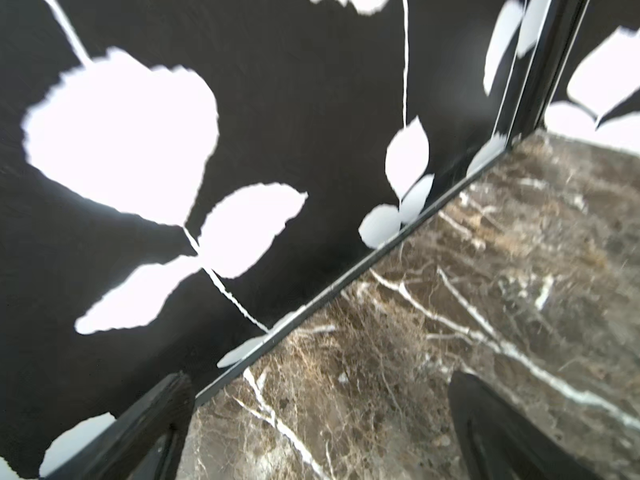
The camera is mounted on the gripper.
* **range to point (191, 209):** 7.8 inches.
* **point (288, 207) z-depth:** 9.9 inches.
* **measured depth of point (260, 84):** 7.3 inches.
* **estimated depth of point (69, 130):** 5.5 inches.
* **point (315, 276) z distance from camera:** 12.9 inches.
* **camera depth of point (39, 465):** 9.0 inches.
